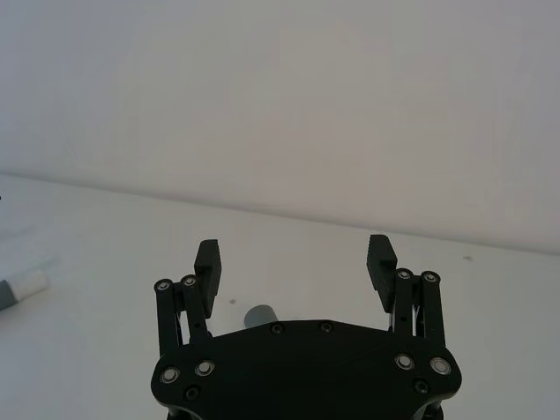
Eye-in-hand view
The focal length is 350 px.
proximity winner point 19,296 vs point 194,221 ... point 19,296
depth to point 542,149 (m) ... 0.359
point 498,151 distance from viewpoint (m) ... 0.374
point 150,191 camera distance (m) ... 0.551
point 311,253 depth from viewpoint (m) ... 0.402
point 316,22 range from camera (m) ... 0.378
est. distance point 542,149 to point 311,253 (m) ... 0.269
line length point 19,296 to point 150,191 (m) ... 0.256
